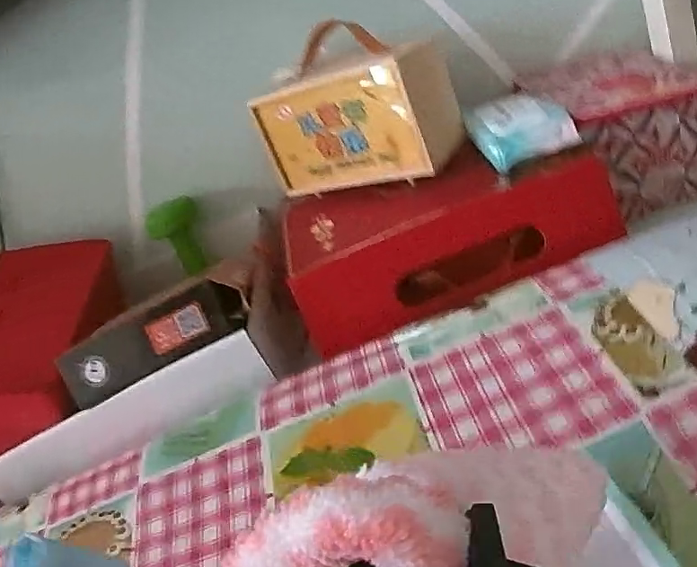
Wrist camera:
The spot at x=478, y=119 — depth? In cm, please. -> Somewhere near 58.3 centimetres.
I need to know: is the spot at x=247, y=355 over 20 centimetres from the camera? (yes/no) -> Yes.
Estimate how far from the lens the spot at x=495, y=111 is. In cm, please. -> About 57.7 centimetres.
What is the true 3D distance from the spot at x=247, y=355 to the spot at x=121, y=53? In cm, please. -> That's roughly 45.2 centimetres.
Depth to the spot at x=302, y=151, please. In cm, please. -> About 62.5 centimetres.
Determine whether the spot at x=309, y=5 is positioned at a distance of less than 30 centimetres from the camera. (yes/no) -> No.
